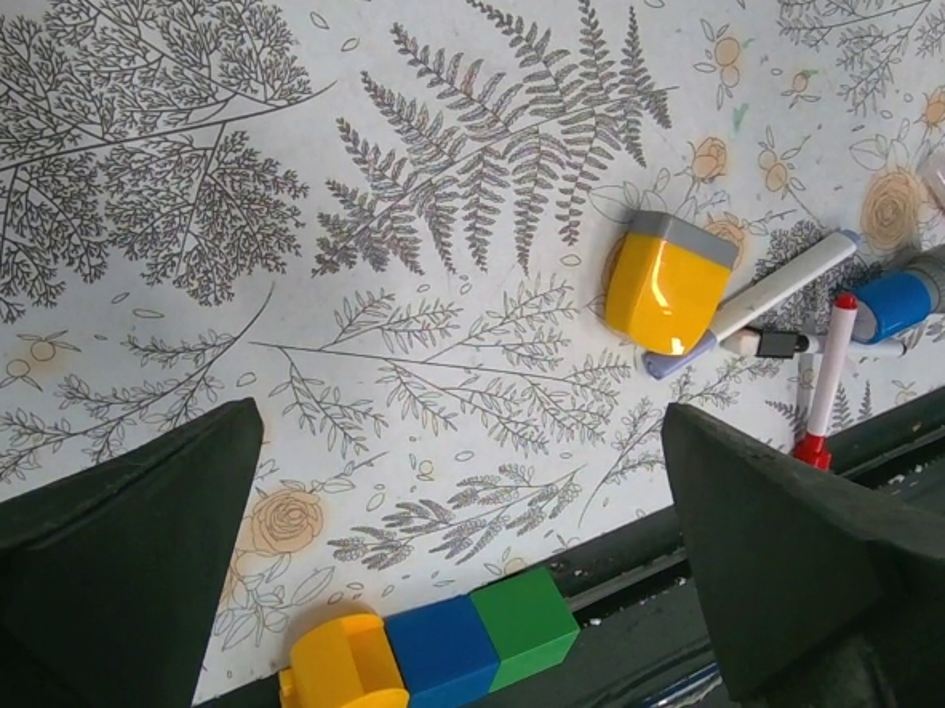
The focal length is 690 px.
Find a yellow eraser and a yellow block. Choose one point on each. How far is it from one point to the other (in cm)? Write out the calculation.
Yellow eraser: at (675, 261), depth ≈ 26.9 cm
Yellow block: at (339, 675), depth ≈ 24.8 cm
Offset in the image plane ≈ 19.8 cm
Depth offset = 26.9 - 24.8 = 2.1 cm
Total distance = sqrt(offset in the image plane^2 + depth offset^2) = sqrt(19.8^2 + 2.1^2) = 19.9 cm
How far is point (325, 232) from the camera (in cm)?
24.1
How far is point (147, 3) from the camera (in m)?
0.207
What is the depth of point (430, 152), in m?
0.248
